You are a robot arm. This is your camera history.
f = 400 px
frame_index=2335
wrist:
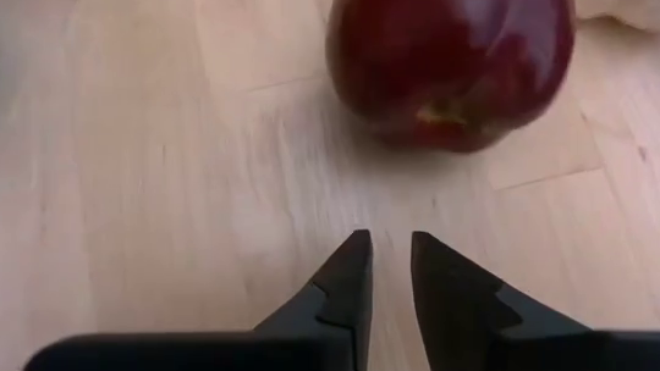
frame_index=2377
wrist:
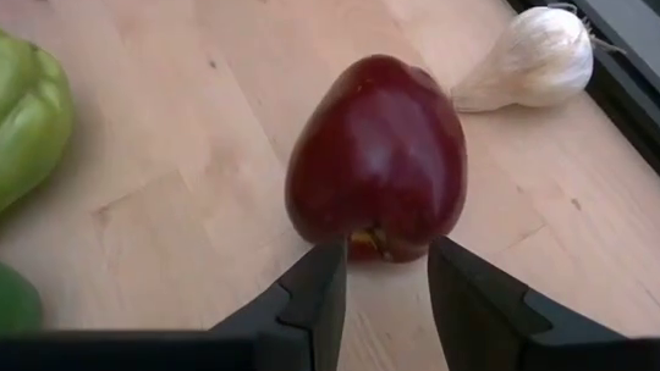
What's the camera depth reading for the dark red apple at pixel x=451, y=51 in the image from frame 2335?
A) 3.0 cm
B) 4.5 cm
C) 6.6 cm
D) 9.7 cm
D
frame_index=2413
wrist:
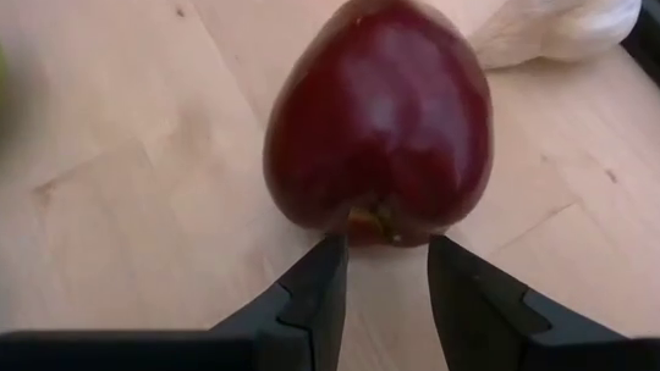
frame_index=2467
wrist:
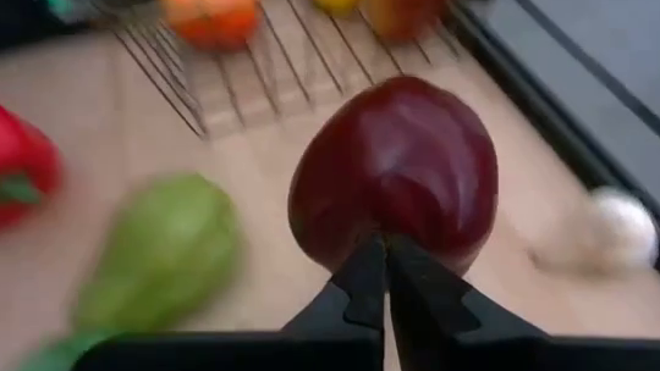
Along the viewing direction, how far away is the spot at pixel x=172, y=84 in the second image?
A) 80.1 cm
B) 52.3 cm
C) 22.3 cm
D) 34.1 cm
C
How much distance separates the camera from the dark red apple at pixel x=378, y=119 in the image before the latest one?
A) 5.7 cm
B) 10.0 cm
B
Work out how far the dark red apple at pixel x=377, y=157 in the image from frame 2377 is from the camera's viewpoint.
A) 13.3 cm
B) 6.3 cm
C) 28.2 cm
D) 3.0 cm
A
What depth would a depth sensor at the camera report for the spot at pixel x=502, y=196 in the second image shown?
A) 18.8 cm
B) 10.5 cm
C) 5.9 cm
A
